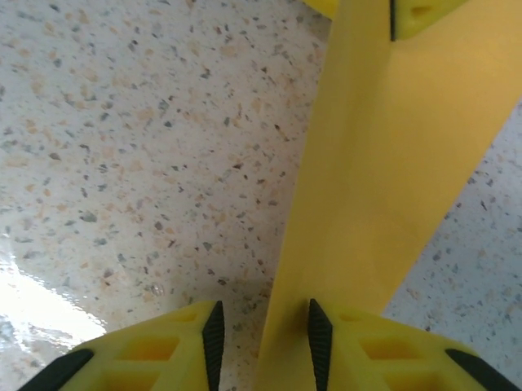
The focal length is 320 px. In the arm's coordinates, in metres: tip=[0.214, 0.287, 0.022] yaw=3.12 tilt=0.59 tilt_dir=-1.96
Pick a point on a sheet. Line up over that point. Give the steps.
Sheet: pixel (391, 163)
Going straight down, the gripper lands at: (265, 315)
Offset right in the image ~ 0.050 m
Offset up in the image ~ 0.049 m
Image right, in the arm's axes = (cos(yaw), sin(yaw)) = (cos(3.12), sin(3.12)) = (-1.000, 0.022)
Image up, in the arm's axes = (-sin(yaw), cos(yaw)) = (-0.022, -1.000)
Move = offset right * image right + offset up * image up = 0.050 * (-1.000, 0.022) + 0.049 * (-0.022, -1.000) = (-0.051, -0.048) m
Target = tip + move = (0.214, 0.287) + (-0.051, -0.048) = (0.163, 0.239) m
Length of the move = sqrt((-0.051)**2 + (-0.048)**2) = 0.070 m
Lined up before the move (within 0.02 m)? 0.070 >= 0.02, so no
